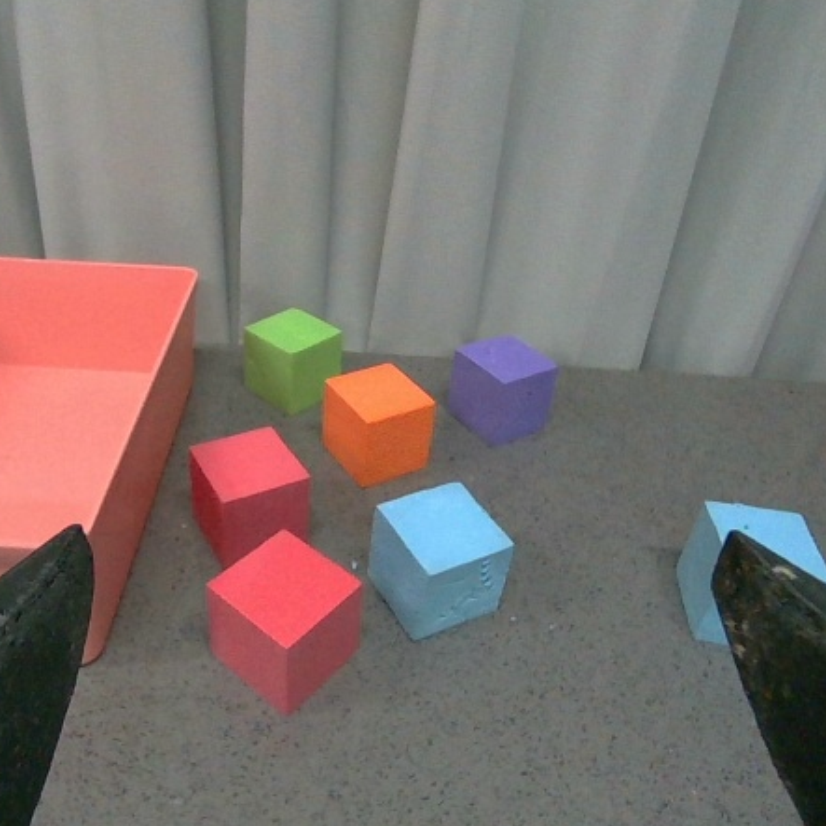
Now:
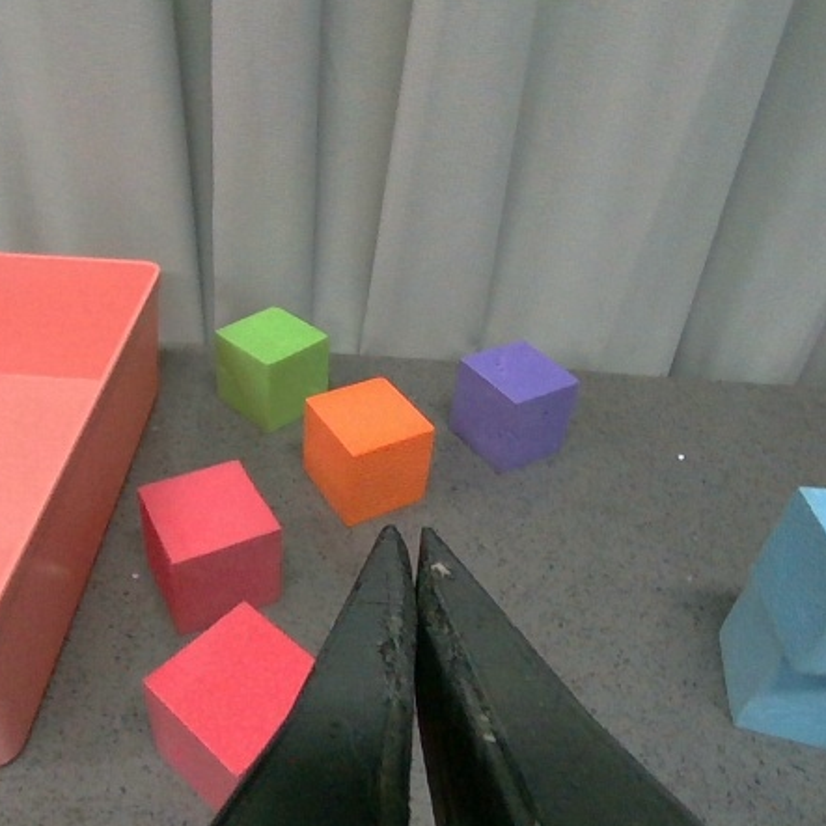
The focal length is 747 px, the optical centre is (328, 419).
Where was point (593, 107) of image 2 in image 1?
[566, 135]
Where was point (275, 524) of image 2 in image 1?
[306, 474]
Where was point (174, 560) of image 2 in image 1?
[223, 500]
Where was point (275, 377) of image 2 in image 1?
[296, 365]
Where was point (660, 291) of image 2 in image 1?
[629, 293]
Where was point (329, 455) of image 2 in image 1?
[346, 426]
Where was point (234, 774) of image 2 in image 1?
[286, 649]
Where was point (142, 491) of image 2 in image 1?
[193, 450]
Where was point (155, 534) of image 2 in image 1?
[206, 481]
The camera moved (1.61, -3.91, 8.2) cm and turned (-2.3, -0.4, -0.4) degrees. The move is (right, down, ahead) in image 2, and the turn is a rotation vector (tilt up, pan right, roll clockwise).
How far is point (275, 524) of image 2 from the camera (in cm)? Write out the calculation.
Same point in image 1: (306, 474)
Lens distortion: small
Without the rotation = (306, 474) rotated by (2.3, 0.4, 0.4) degrees = (311, 444)
Parallax in y = 444 - 524 = -80 px
Pixels from centre = 444 - 419 = 25 px
Depth = (focal length × move down - pixels from centre × move ahead) / parallax = (747 × (-3.91) - 25 × 8.2) / (-80) = (-2920.77 - 205) / (-80) = -3125.77 / (-80) = 39.1 cm
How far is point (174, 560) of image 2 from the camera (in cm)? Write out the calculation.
Same point in image 1: (223, 500)
Lens distortion: small
Without the rotation = (223, 500) rotated by (2.3, 0.4, 0.4) degrees = (228, 469)
Parallax in y = 469 - 560 = -91 px
Pixels from centre = 469 - 419 = 50 px
Depth = (focal length × move down - pixels from centre × move ahead) / parallax = (747 × (-3.91) - 50 × 8.2) / (-91) = (-2920.77 - 410) / (-91) = -3330.77 / (-91) = 36.6 cm
